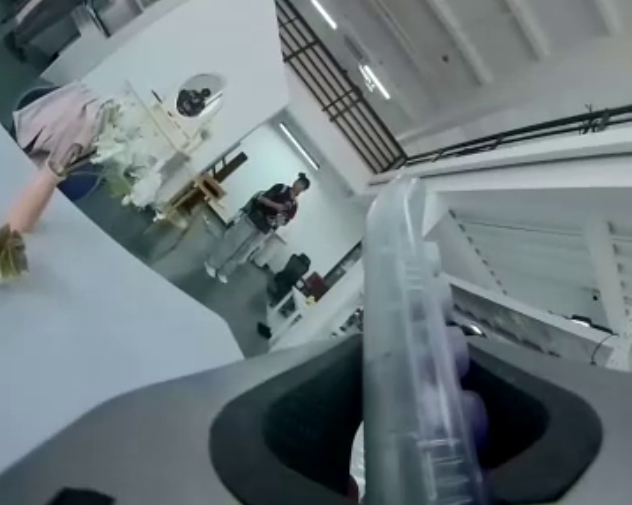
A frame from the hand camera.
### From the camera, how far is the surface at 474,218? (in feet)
9.1

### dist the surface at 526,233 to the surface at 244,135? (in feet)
10.8

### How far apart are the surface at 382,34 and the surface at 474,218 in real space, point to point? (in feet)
19.7

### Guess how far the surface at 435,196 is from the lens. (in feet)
8.1

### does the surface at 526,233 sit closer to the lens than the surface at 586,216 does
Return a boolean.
False

